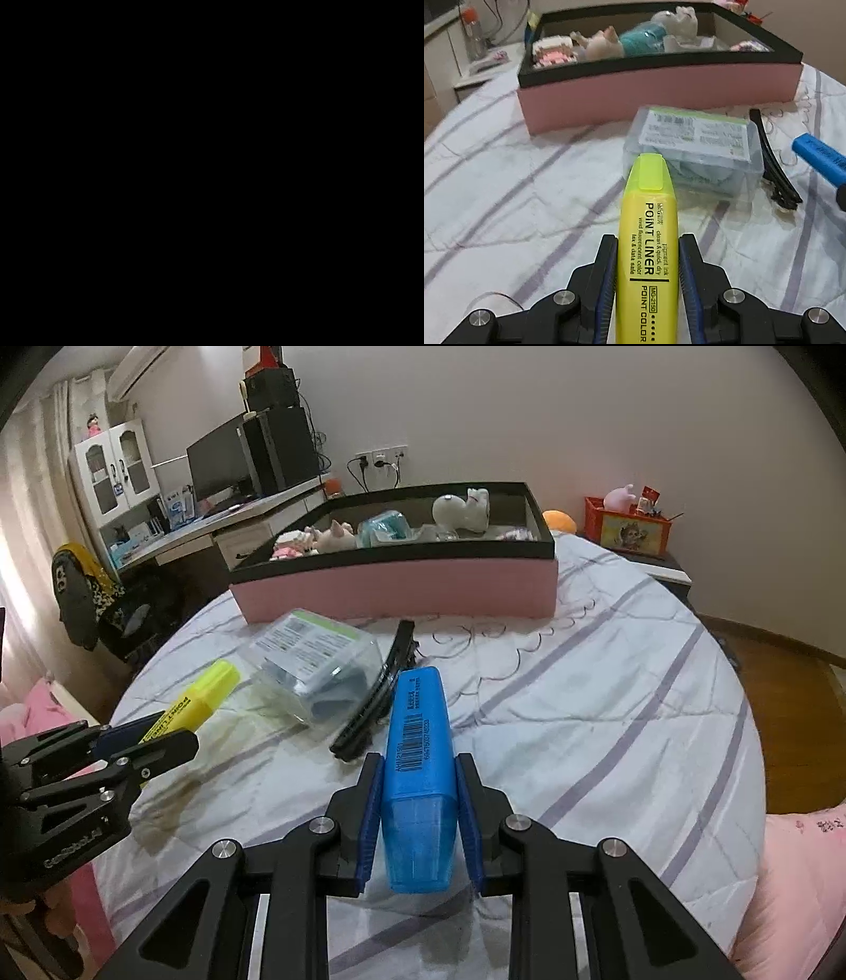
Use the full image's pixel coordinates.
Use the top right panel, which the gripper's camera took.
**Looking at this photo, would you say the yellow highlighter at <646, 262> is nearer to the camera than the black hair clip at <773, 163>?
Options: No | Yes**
Yes

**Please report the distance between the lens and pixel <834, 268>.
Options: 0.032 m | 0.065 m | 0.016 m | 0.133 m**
0.133 m

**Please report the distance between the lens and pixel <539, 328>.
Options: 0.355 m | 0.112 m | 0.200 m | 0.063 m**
0.063 m

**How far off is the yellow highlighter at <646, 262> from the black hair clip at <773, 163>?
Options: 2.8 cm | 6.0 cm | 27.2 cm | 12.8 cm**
12.8 cm

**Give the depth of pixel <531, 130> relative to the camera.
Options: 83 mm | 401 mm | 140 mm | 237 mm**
237 mm

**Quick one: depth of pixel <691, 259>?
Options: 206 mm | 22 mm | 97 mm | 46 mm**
97 mm

